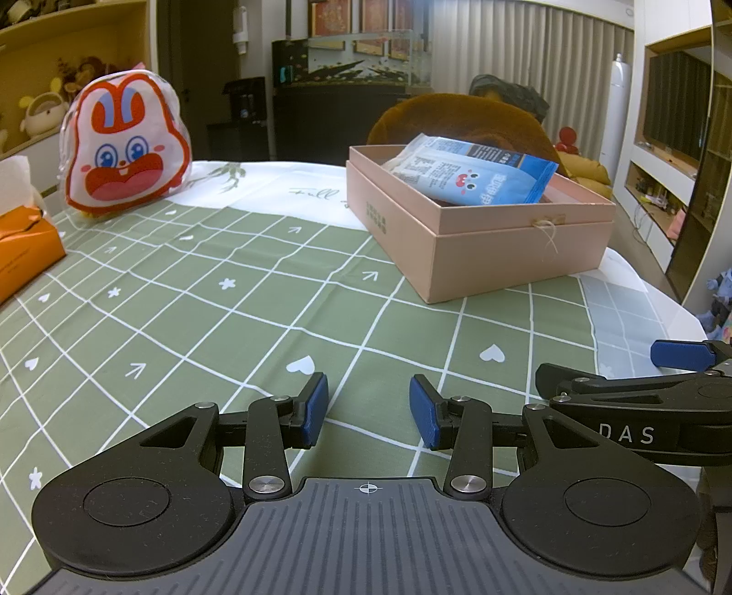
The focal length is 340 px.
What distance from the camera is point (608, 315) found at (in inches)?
8.68

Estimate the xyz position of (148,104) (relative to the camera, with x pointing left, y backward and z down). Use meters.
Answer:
(0.310, -0.357, -0.281)

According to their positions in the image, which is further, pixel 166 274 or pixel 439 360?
pixel 166 274

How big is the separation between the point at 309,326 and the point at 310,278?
54 millimetres

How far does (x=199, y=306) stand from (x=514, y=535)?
23.4 centimetres

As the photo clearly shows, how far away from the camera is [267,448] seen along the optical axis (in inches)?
2.94

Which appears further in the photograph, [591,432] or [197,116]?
[197,116]

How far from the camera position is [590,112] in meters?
3.08

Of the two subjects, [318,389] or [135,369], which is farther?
[135,369]

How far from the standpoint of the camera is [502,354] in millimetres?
191

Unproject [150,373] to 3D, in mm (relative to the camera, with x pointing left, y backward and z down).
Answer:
(129, -174, 43)

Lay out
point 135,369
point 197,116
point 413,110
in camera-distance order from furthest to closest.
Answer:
point 197,116 > point 413,110 > point 135,369

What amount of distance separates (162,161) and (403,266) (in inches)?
15.60

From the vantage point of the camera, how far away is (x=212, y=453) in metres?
0.08

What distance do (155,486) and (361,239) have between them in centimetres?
27.3

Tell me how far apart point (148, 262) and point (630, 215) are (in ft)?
12.20

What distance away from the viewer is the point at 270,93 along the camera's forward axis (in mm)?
1949

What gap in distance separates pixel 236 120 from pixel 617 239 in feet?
9.78

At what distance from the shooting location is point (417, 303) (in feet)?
0.75

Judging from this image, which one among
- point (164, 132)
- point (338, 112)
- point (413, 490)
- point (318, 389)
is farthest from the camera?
point (338, 112)

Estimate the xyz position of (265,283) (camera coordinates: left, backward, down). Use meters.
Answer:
(0.075, -0.249, -0.014)

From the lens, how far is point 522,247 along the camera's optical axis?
0.744ft

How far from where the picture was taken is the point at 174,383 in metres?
0.17
